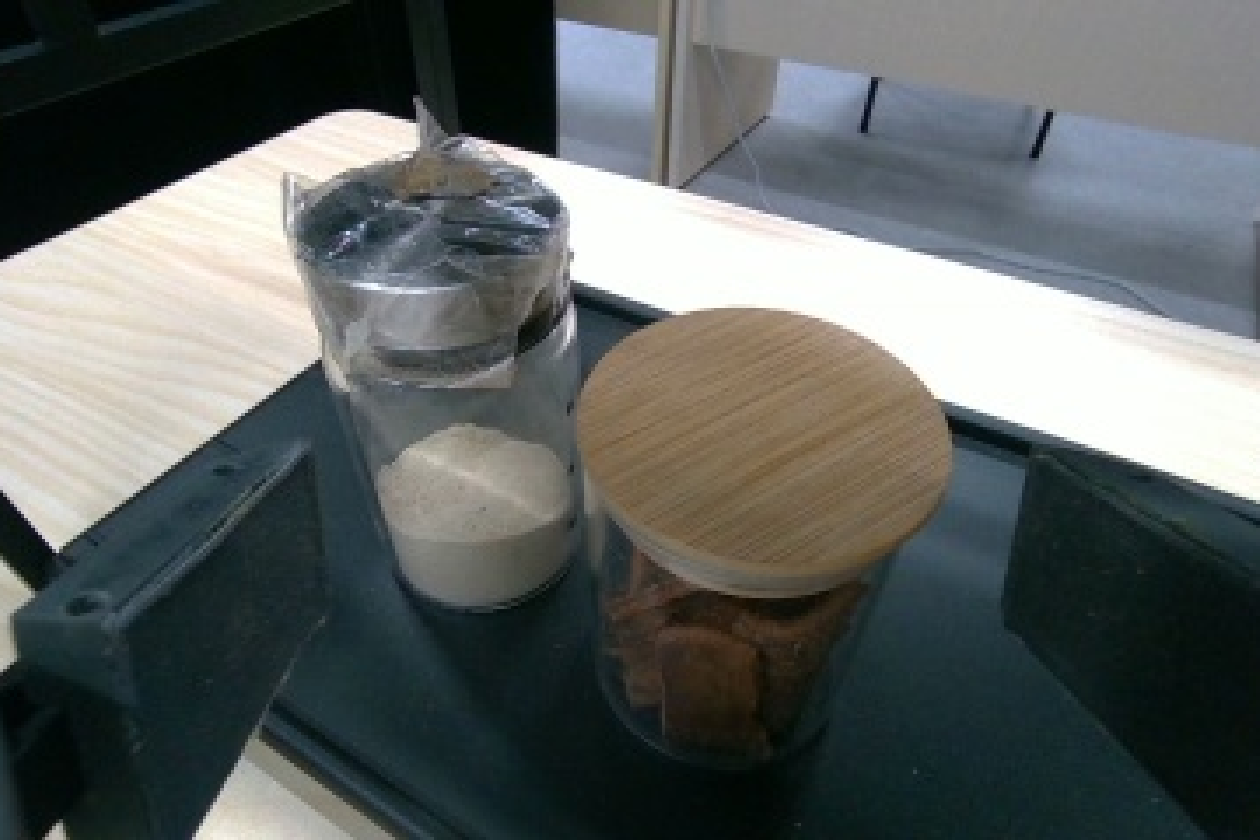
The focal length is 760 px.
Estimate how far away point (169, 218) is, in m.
0.400
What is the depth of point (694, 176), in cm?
181.6
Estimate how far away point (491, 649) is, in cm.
20.5
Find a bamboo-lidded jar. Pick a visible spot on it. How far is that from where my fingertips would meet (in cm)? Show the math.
Where the fingertips would meet: at (650, 479), depth ≈ 11.2 cm
Bamboo-lidded jar: at (764, 435), depth ≈ 13.7 cm
Ahead = object depth - fingertip depth = 13.7 - 11.2 = 2.5 cm
Right of the fingertips ≈ 2.3 cm
Down from the fingertips ≈ -0.6 cm
Total distance = √(ahead² + right² + down²) = √(2.5² + 2.3² + (-0.6)²) = 3.4 cm
